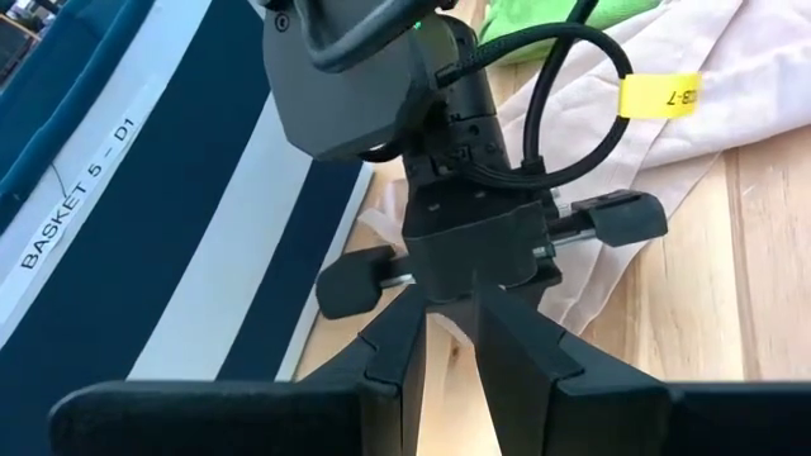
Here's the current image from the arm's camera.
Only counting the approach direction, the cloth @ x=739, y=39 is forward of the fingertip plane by 23.7 centimetres.
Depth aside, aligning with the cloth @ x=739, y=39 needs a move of 23.5 centimetres right and 8.7 centimetres up.
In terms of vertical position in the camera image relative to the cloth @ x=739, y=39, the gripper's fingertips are further down.
